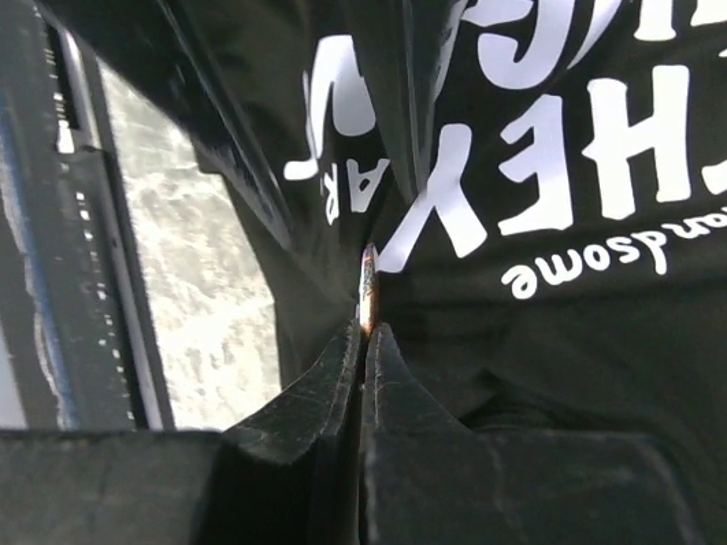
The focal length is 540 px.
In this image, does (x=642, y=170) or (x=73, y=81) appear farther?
(x=73, y=81)

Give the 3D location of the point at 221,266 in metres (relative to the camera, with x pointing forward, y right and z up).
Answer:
(0.297, -0.077, 0.003)

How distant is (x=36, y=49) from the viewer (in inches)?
13.28

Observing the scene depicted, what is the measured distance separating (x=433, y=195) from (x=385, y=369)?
0.092 metres

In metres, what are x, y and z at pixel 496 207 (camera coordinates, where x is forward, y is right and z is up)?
(0.185, 0.046, 0.022)

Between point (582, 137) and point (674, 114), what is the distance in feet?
0.100

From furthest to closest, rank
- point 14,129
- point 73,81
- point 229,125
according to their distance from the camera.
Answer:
point 14,129 > point 73,81 > point 229,125

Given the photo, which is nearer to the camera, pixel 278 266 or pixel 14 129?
pixel 278 266

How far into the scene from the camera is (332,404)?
0.089 meters

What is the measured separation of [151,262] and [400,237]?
19.7 centimetres

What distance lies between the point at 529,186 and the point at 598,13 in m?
0.061

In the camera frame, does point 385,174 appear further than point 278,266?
No

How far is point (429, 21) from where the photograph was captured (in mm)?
107

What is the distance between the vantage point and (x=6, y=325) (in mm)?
399

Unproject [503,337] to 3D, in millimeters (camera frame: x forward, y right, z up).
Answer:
(197, 51, -24)

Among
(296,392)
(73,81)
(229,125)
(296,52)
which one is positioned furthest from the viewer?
(73,81)

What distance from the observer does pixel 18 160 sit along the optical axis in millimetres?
361

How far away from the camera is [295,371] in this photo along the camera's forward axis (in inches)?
10.27

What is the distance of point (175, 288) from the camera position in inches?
12.48

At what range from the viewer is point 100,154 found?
0.331 m

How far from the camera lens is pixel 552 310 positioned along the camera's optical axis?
191 mm

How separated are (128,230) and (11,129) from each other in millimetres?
117

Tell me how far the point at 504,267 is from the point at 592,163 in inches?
1.82
